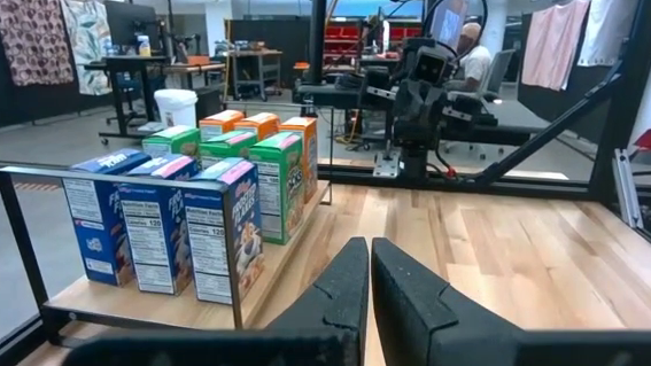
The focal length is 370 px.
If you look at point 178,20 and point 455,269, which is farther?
point 178,20

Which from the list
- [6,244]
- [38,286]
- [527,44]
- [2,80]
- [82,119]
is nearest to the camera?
[38,286]

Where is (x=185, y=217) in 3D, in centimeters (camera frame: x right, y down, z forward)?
(-13.5, 3.3, 36.0)

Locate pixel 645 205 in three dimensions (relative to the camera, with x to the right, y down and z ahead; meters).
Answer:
(0.620, 0.045, 0.695)

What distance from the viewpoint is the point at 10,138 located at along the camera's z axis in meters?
4.441

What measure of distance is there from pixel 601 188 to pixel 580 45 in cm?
523.6

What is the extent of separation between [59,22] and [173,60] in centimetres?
188.6

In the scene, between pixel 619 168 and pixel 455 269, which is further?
pixel 619 168

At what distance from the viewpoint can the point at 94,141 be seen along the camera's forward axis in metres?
4.321

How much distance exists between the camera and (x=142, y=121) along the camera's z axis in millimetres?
4778

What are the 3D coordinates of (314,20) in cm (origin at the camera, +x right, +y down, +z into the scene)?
(-3.6, -52.3, 119.9)

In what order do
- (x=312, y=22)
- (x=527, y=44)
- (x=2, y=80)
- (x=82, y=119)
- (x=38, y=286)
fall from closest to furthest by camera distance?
(x=38, y=286)
(x=312, y=22)
(x=2, y=80)
(x=82, y=119)
(x=527, y=44)

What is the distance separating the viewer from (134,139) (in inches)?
171.23

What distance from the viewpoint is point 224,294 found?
0.345 meters

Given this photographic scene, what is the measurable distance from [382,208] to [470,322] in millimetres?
628

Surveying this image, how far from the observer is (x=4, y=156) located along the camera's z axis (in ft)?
12.409

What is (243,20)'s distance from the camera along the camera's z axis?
17.337ft

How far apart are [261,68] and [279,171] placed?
5.360 meters

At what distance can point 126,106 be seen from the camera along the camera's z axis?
504.3 cm

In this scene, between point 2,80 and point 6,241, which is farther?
point 2,80

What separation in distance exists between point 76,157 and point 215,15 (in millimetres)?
2713

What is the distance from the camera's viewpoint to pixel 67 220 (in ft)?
8.400

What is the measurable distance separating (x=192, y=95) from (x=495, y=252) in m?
3.852
